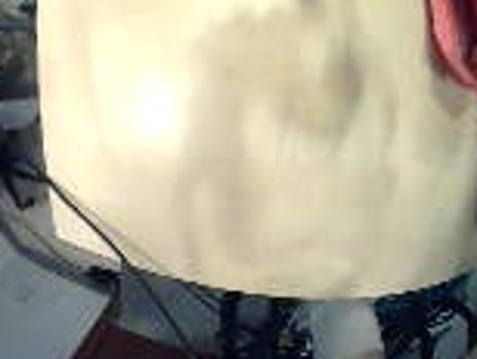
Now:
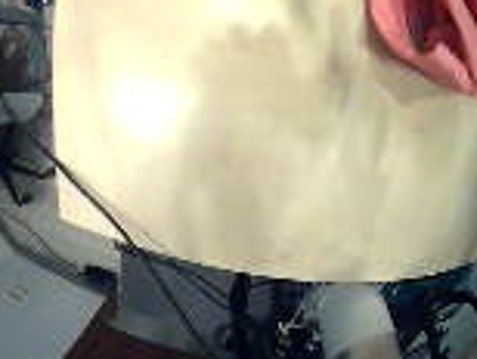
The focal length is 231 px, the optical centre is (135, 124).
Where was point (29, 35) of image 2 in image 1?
[25, 40]
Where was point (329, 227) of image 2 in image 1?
[319, 248]
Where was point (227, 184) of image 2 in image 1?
[215, 208]
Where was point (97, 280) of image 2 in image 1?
[101, 280]
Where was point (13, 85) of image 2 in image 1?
[11, 91]
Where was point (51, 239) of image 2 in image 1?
[54, 242]
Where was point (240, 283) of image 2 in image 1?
[232, 301]
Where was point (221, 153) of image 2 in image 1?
[208, 179]
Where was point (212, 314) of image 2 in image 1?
[211, 320]
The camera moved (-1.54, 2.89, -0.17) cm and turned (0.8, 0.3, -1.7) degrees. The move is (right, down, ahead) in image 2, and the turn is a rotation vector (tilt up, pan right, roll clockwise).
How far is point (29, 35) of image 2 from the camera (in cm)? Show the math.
In image 1: (25, 40)
Lens distortion: too large to triangulate
Estimated depth ≈ 113.2 cm
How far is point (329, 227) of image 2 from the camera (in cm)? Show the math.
In image 1: (319, 248)
Lens distortion: too large to triangulate
Estimated depth ≈ 17.9 cm
